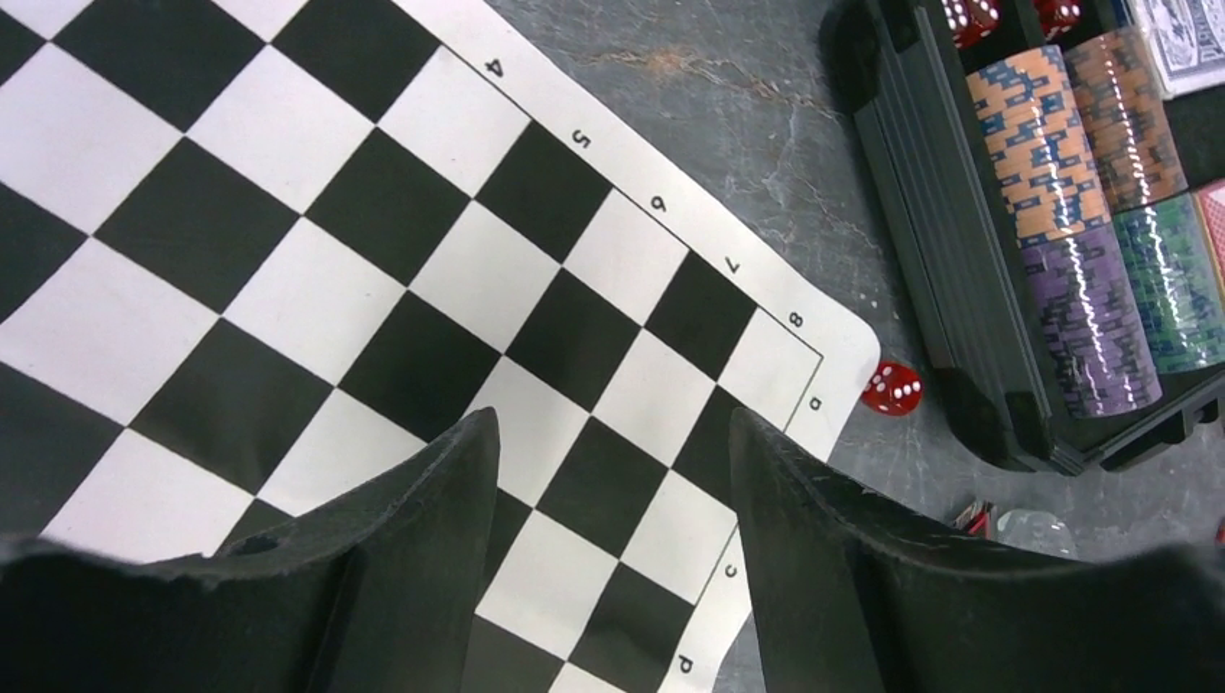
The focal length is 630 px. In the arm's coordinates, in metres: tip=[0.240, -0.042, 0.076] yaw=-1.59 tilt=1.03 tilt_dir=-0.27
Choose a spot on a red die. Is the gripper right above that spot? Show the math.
Red die: at (890, 396)
Where the gripper would land: (538, 422)
Offset right in the picture: about 0.143 m
Offset up in the picture: about 0.009 m
Picture right, in the arm's axes = (cos(yaw), sin(yaw)) = (cos(-1.59), sin(-1.59)) = (-0.019, -1.000)
Picture up, in the arm's axes = (-sin(yaw), cos(yaw)) = (1.000, -0.019)
Move = offset right * picture right + offset up * picture up = 0.143 * (-0.019, -1.000) + 0.009 * (1.000, -0.019) = (0.006, -0.143) m
New position = tip + move = (0.240, -0.042) + (0.006, -0.143) = (0.246, -0.185) m
Length of the move = sqrt(0.006^2 + (-0.143)^2) = 0.143 m
Lined up (within 0.02 m)? 0.143 >= 0.02, so no
